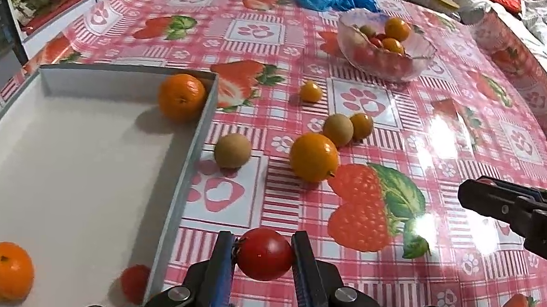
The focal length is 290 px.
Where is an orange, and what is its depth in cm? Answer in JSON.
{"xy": [181, 98], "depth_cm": 21.6}
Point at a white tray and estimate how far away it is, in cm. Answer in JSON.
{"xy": [80, 174], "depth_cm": 19.8}
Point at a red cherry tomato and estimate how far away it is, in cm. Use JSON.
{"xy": [264, 256], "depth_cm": 10.7}
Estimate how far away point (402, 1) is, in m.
0.531
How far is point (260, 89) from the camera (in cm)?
27.9
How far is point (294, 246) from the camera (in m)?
0.108
